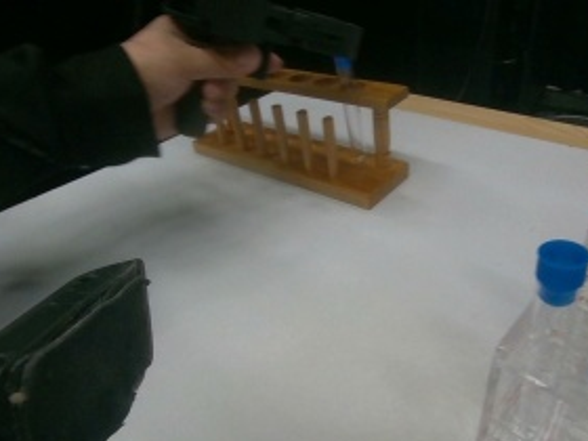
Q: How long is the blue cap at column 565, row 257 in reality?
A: 2.2 cm.
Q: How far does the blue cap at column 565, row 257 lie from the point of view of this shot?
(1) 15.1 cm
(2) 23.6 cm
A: (1)
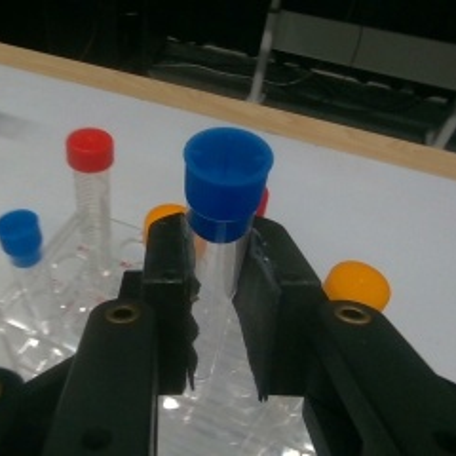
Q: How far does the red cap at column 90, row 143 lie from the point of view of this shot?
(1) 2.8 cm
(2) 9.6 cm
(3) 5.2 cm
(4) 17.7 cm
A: (4)
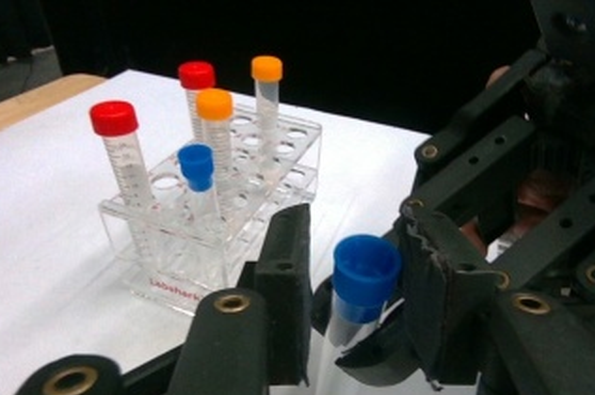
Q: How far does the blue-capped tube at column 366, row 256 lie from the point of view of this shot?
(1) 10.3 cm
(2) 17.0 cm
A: (1)
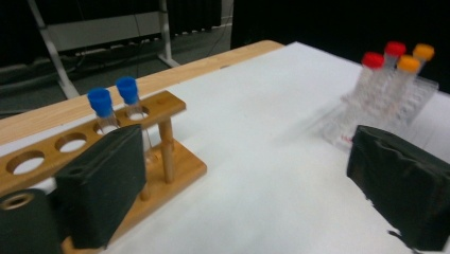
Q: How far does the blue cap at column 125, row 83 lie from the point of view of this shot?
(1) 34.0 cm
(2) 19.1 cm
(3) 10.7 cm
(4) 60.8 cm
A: (2)
